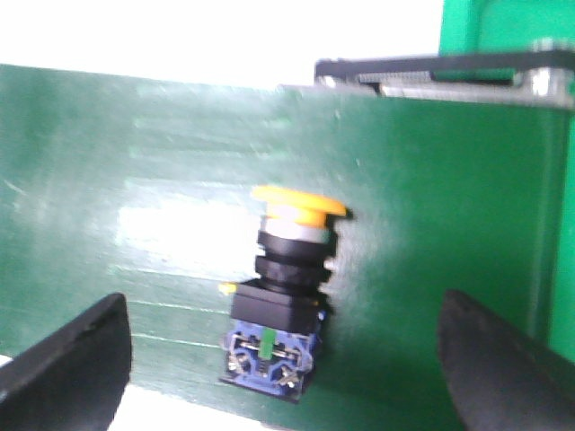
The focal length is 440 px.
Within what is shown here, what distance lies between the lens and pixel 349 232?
0.666 feet

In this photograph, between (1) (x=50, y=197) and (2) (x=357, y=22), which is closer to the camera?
(1) (x=50, y=197)

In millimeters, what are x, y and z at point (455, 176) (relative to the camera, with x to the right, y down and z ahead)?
(76, -13, 198)

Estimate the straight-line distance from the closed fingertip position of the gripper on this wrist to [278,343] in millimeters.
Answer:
73

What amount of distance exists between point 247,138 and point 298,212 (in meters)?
0.05

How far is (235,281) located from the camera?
0.687 ft

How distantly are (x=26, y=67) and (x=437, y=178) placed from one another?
0.737ft

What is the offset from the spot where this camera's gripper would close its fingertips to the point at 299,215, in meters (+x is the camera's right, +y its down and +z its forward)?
(0.004, -0.028, 0.076)

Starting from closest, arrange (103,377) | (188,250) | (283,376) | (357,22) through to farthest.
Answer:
1. (103,377)
2. (283,376)
3. (188,250)
4. (357,22)

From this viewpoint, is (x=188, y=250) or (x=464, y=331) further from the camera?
(x=188, y=250)

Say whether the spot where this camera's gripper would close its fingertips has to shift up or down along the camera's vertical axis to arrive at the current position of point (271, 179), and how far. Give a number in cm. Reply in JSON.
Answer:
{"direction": "up", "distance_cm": 4.4}

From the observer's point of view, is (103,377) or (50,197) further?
(50,197)

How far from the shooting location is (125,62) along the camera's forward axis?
30.6 centimetres

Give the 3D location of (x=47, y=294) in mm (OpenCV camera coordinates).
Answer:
(-120, 46, 226)

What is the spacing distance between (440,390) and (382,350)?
2.8 centimetres

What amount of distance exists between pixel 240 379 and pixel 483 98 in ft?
0.54

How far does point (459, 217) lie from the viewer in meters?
0.20

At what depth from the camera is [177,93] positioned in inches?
8.96

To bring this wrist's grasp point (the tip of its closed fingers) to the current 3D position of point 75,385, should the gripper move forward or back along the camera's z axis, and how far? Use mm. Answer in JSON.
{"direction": "back", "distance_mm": 25}

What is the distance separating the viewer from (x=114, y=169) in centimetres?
22.9

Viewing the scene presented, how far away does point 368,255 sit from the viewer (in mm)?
200

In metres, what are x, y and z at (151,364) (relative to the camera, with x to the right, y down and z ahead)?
(-0.063, 0.076, 0.212)

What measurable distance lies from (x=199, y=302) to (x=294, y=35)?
0.18 meters

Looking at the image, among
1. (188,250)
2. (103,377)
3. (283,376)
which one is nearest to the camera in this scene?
(103,377)

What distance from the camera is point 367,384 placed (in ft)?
0.63

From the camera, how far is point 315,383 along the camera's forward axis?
0.20 metres

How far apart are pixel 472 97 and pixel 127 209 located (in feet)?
0.57
